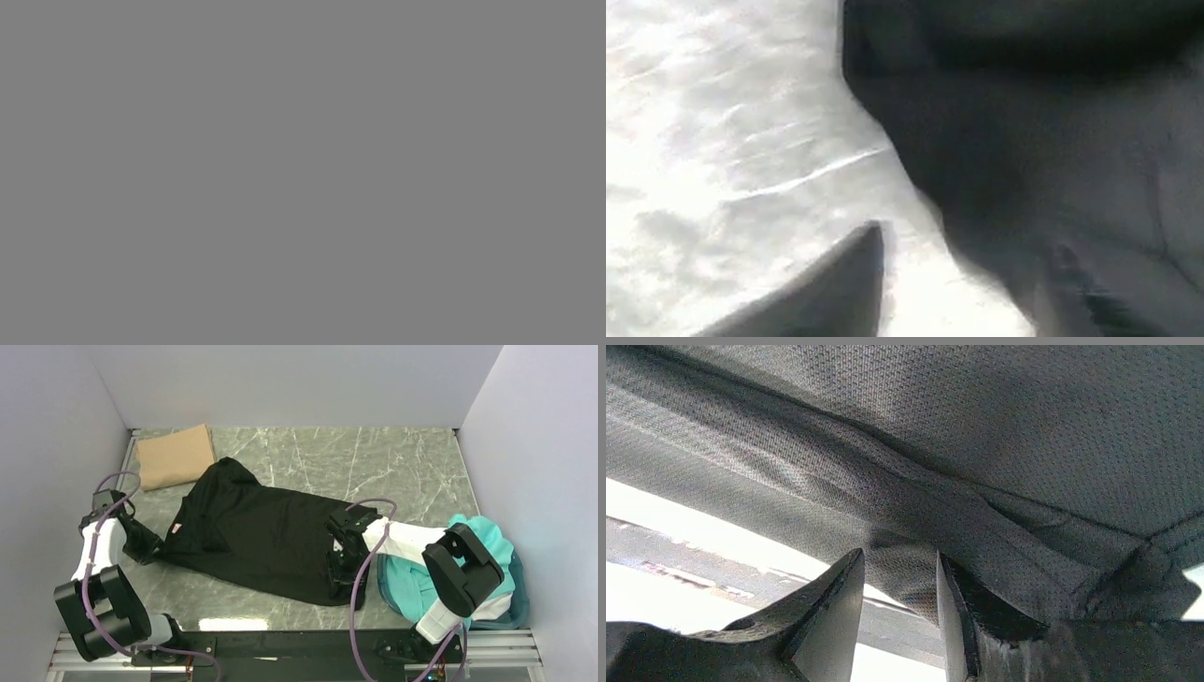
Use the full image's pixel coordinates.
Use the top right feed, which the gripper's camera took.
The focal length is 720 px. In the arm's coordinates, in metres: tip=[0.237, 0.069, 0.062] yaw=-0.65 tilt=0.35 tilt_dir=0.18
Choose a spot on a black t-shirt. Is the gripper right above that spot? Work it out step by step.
Black t-shirt: at (1133, 83)
Going straight down, the gripper lands at: (919, 118)
Gap right in the image ≈ 0.058 m
Gap up in the image ≈ 0.005 m
Image right, in the arm's axes = (cos(yaw), sin(yaw)) = (cos(-0.65), sin(-0.65)) = (0.796, -0.605)
Image up, in the arm's axes = (-sin(yaw), cos(yaw)) = (0.605, 0.796)
Move = gap right × image right + gap up × image up = 0.058 × (0.796, -0.605) + 0.005 × (0.605, 0.796) = (0.049, -0.031) m
Target = tip + move = (0.237, 0.069) + (0.049, -0.031) = (0.286, 0.038) m
Distance to move = √(0.049² + (-0.031)²) = 0.058 m
Lined up (within 0.02 m)? 0.058 ≥ 0.02, so no
